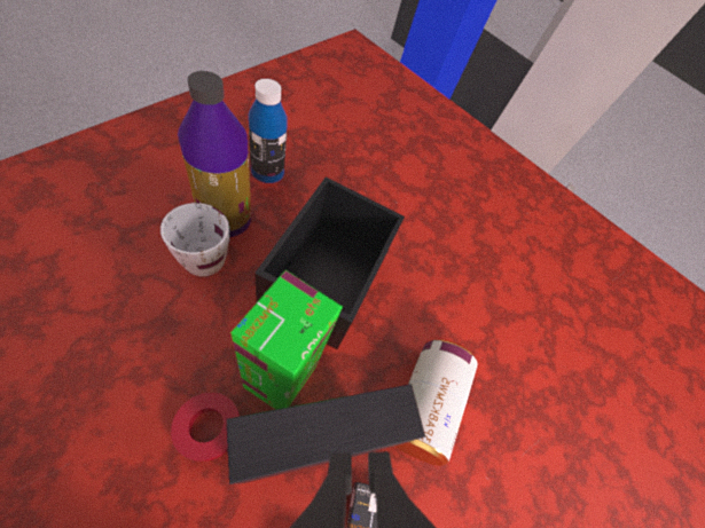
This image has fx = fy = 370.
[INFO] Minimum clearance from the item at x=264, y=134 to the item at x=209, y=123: 4.8 centimetres
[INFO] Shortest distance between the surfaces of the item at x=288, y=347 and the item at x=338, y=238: 2.5 centimetres
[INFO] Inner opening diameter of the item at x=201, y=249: 6.5 centimetres
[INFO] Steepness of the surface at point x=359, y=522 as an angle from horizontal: 0 degrees
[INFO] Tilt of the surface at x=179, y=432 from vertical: 90 degrees
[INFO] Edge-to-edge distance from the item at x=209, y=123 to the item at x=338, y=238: 7.3 centimetres
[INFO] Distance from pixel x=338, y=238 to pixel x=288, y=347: 28.5 centimetres
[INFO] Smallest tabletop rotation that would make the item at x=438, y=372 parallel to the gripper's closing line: 63 degrees
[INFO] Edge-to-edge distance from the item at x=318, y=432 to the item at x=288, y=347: 2.0 centimetres
